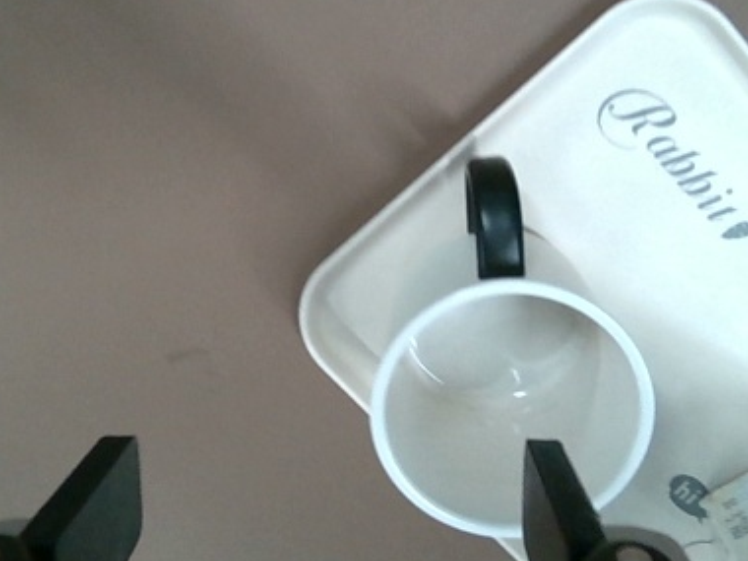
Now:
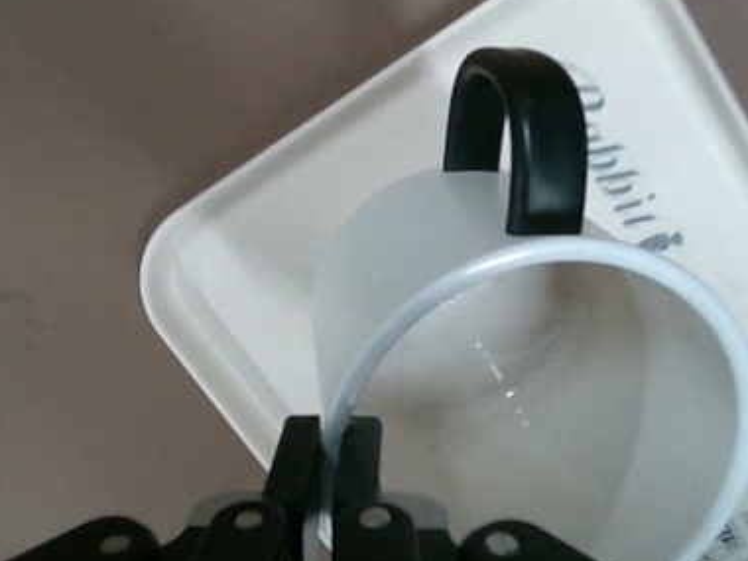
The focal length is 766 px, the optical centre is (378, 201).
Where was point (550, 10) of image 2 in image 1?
[617, 47]
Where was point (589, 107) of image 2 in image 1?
[663, 123]
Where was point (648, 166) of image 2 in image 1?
[722, 166]
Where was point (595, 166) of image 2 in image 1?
[674, 173]
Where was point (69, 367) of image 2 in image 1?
[246, 405]
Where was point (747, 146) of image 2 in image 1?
out of view
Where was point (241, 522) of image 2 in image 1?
on the gripper
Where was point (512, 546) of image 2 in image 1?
on the gripper
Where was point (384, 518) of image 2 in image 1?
on the gripper
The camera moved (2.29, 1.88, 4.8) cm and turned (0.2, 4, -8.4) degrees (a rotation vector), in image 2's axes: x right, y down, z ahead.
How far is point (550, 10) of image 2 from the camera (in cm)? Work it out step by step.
Same point in image 1: (617, 47)
Lens distortion: small
With the camera's turn undone = (617, 47) rotated by (-0.2, -4, 8.4) degrees = (579, 85)
Disparity in y = 85 - 10 = 75 px
Pixels from centre = 85 - 201 = -116 px
Depth = (focal length × move down - pixels from centre × move ahead) / disparity = (766 × 1.88 - (-116) × 4.8) / 75 = (1440.08 - (-556.8)) / 75 = 1996.88 / 75 = 26.6 cm
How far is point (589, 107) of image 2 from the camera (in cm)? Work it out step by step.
Same point in image 1: (663, 123)
Lens distortion: small
With the camera's turn undone = (663, 123) rotated by (-0.2, -4, 8.4) degrees = (612, 165)
Disparity in y = 165 - 107 = 58 px
Pixels from centre = 165 - 201 = -36 px
Depth = (focal length × move down - pixels from centre × move ahead) / disparity = (766 × 1.88 - (-36) × 4.8) / 58 = (1440.08 - (-172.8)) / 58 = 1612.88 / 58 = 27.8 cm
